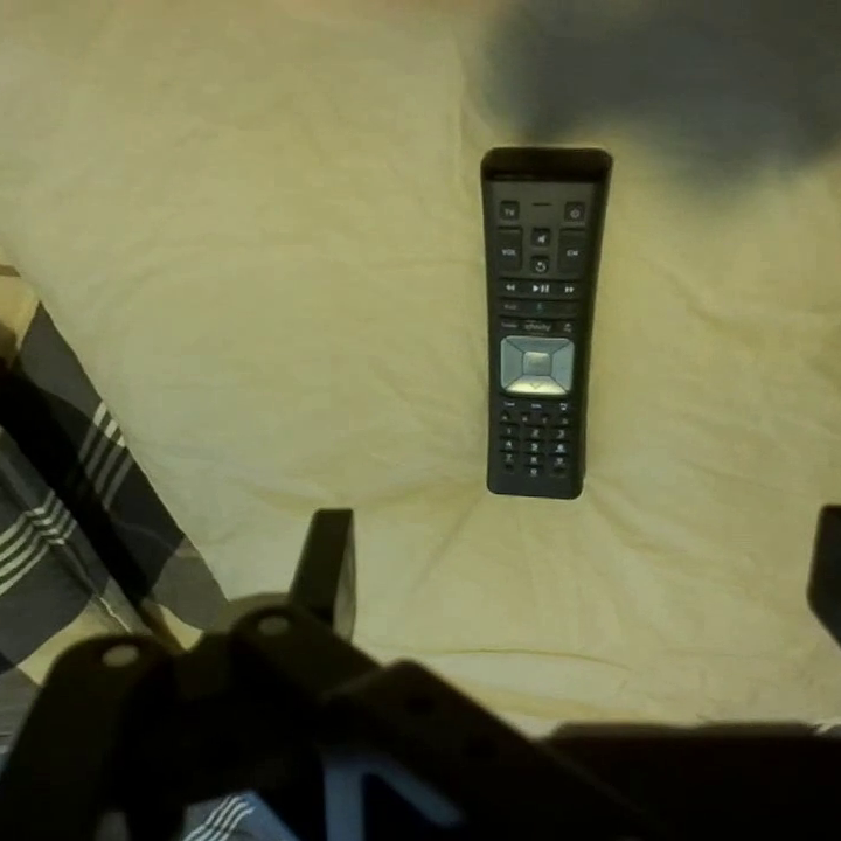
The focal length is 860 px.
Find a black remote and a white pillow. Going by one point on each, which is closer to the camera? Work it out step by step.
Black remote: pixel (536, 315), depth: about 36.5 cm
White pillow: pixel (389, 352), depth: about 41.5 cm
Compare the depths: 36.5 < 41.5
Answer: black remote
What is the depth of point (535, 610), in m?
0.51
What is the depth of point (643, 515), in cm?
45.6
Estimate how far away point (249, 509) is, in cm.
51.7
